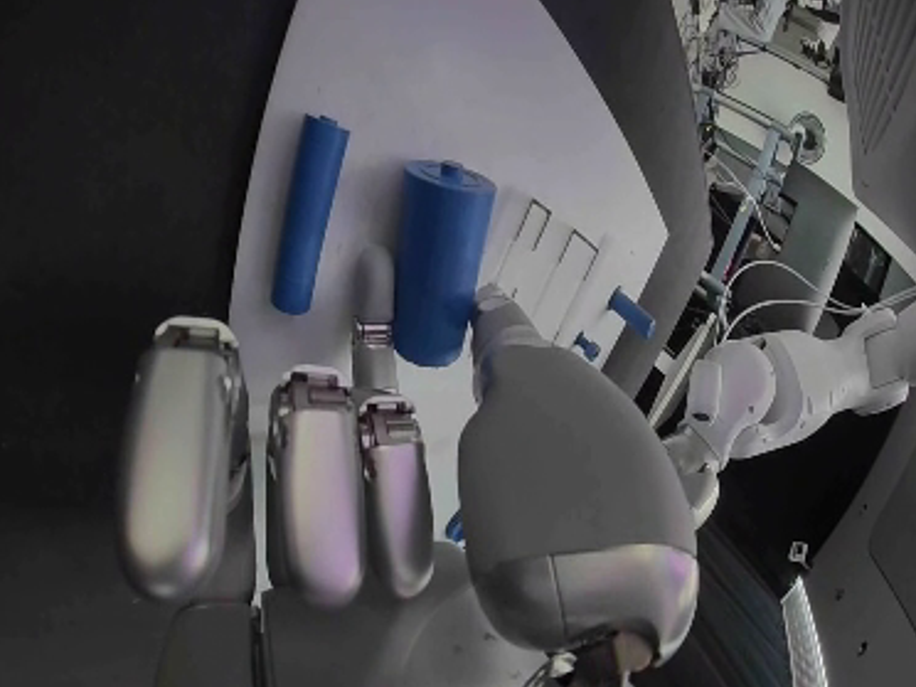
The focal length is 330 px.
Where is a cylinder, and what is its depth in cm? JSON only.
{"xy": [444, 205], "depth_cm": 10.1}
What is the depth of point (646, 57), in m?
0.163
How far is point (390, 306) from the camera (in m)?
0.120
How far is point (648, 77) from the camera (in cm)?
17.4
